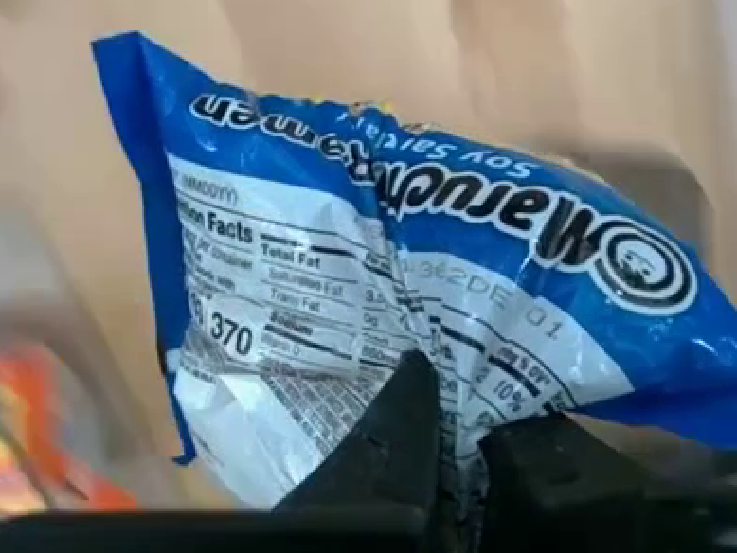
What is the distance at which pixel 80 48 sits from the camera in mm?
269

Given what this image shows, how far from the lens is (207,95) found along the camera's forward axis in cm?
11.8

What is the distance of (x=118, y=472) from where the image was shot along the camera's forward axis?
33.6 centimetres

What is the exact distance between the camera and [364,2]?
263 mm

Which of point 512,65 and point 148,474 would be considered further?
point 148,474

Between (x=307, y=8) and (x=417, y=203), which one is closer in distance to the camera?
(x=417, y=203)

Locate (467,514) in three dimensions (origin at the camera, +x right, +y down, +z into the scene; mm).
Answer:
(13, 32, 83)

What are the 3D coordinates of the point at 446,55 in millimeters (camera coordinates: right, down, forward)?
(34, -97, 270)

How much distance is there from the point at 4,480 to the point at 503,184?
0.313 meters

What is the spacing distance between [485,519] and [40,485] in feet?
0.980

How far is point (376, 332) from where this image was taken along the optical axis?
0.348ft

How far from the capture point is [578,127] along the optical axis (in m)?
0.281

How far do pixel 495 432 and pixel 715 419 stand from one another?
0.035 meters

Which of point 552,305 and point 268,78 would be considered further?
point 268,78

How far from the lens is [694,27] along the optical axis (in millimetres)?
266

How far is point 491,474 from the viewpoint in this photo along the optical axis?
0.074 metres
